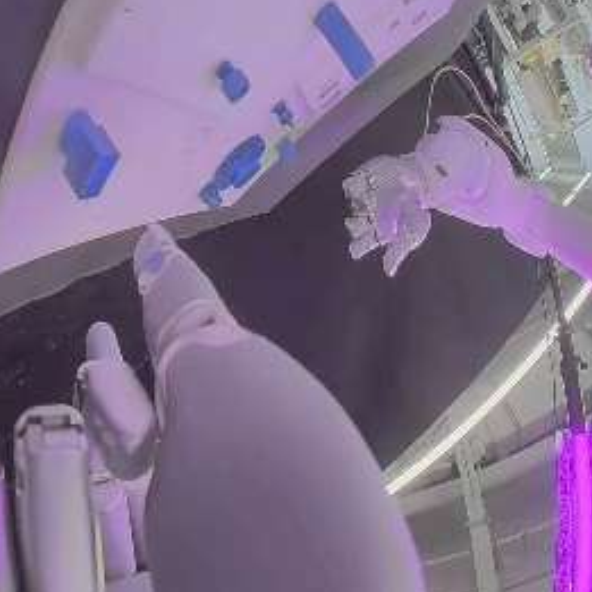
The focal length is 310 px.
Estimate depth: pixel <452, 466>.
Approximately 266.3 cm

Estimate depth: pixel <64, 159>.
Approximately 11.2 cm

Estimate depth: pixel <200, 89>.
Approximately 14.8 cm

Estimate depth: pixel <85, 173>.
Approximately 9.9 cm

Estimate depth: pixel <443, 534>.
Approximately 240.8 cm

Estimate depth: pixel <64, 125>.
Approximately 9.7 cm

